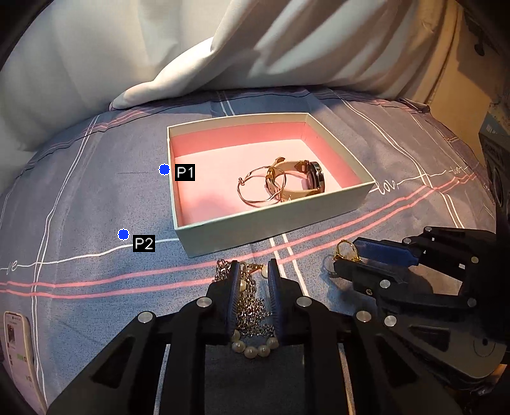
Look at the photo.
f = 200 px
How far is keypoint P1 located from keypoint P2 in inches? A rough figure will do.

4

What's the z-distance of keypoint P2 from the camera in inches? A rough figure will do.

7

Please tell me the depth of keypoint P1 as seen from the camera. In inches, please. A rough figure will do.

9

